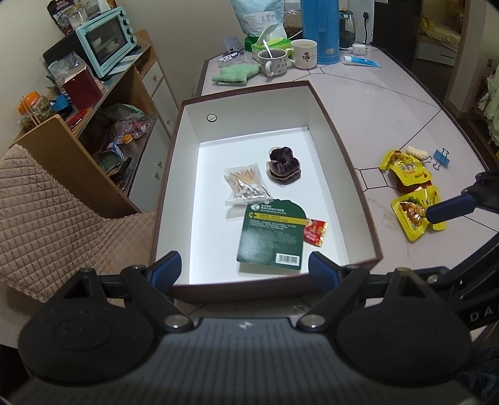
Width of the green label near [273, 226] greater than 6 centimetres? yes
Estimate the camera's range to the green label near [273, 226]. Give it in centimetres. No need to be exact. 33 centimetres
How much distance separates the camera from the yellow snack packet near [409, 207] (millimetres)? 320 millimetres
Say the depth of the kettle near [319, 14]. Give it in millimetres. 503 millimetres
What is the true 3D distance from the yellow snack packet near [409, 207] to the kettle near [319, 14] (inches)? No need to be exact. 23 inches
